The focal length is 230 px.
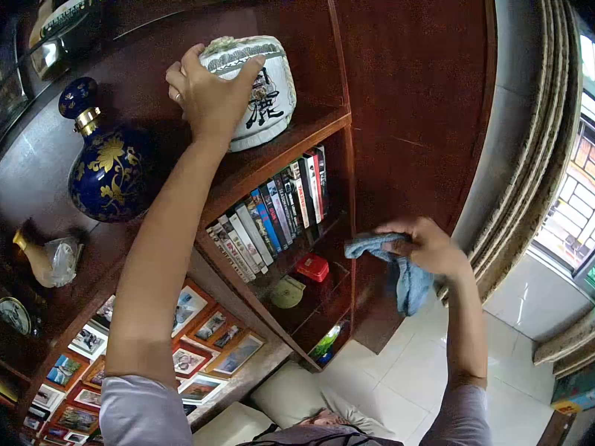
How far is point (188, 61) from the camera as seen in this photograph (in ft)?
0.683

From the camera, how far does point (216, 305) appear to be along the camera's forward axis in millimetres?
639

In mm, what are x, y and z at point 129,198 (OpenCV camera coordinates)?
(-214, -32, 231)

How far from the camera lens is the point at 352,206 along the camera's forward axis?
0.591 meters

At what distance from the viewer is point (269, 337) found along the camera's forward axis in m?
1.003

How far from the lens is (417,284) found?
1.050 ft

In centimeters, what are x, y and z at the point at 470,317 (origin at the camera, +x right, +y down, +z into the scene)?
(25.0, 13.6, 23.8)

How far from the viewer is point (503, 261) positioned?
918 millimetres

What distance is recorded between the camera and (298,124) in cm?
37.4

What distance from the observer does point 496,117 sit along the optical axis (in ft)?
2.400

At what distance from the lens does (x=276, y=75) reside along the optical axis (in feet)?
0.911

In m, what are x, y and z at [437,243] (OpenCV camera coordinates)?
(0.193, 0.027, 0.271)
